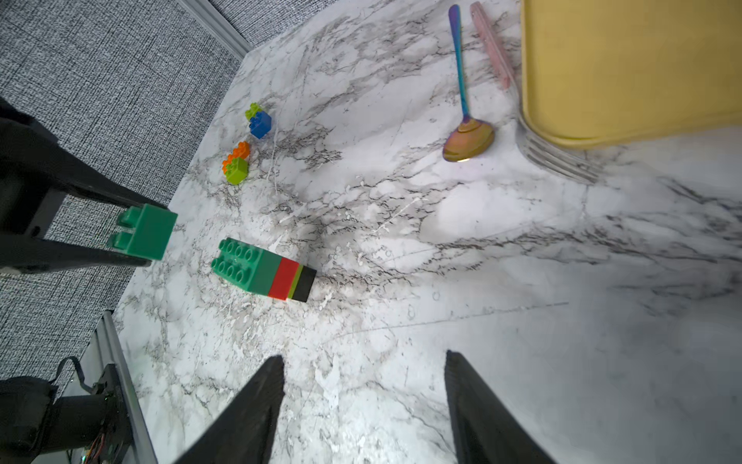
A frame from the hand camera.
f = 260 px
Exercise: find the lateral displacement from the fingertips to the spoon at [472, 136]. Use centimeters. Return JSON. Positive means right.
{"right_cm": 8.6}

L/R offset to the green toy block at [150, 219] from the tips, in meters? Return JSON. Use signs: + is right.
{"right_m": -0.144}

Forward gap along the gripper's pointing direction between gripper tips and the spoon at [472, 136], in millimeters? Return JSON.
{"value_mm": 151}

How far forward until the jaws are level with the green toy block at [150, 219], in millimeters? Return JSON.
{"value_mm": 95}

